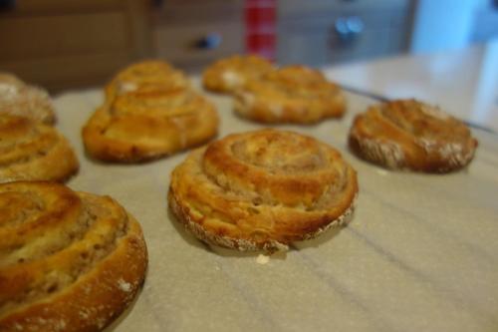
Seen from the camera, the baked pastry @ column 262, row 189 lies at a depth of 34.5 centimeters.
